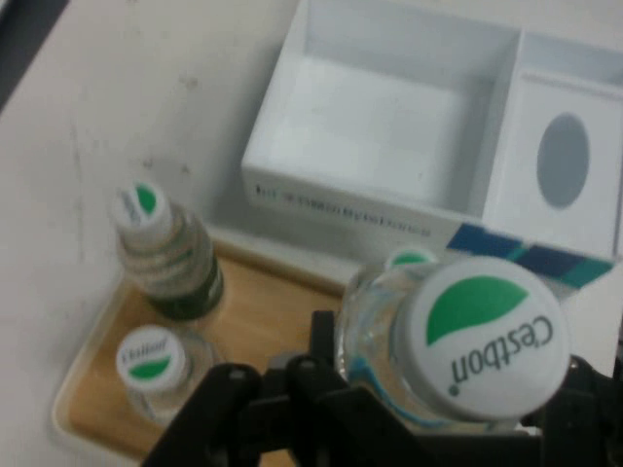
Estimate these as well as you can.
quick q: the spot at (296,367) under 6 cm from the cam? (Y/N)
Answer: N.
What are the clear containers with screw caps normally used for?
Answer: Holding drinking water
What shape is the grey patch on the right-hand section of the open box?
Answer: The grey patch is an oval.
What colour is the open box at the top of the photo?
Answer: The open box is mainly white.
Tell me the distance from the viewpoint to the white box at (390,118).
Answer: 56.2 cm.
